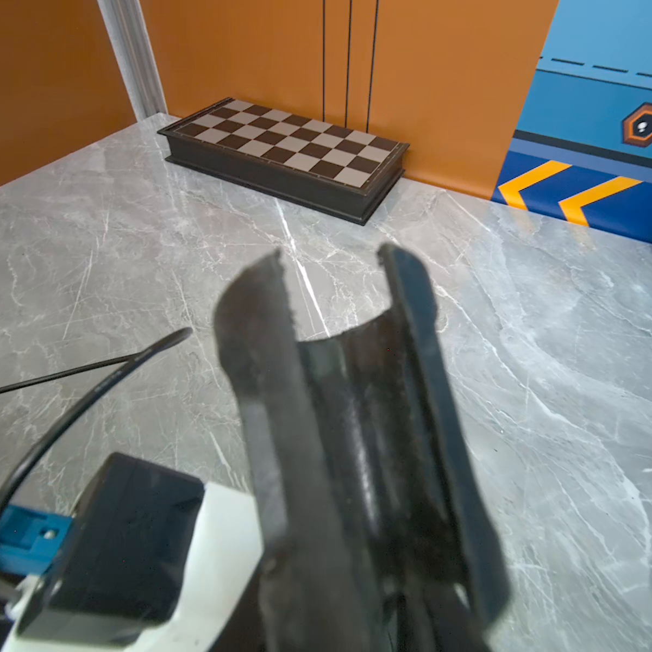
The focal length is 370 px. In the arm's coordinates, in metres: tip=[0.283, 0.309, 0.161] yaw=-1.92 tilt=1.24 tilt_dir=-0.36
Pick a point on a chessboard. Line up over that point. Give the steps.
Chessboard: at (326, 166)
Where the gripper would land: (342, 620)
Gap right in the picture: about -0.030 m
Gap up in the picture: about 0.422 m
Picture right, in the arm's axes = (cos(yaw), sin(yaw)) = (cos(-1.92), sin(-1.92)) = (-0.342, -0.940)
Picture up, in the arm's axes = (-sin(yaw), cos(yaw)) = (0.940, -0.342)
Move = gap right * picture right + gap up * picture up = -0.030 * (-0.342, -0.940) + 0.422 * (0.940, -0.342) = (0.407, -0.116) m
New position = tip + move = (0.283, 0.309) + (0.407, -0.116) = (0.690, 0.193) m
Distance to move = sqrt(0.407^2 + (-0.116)^2) = 0.423 m
Lined up already (within 0.02 m)? 0.423 >= 0.02, so no
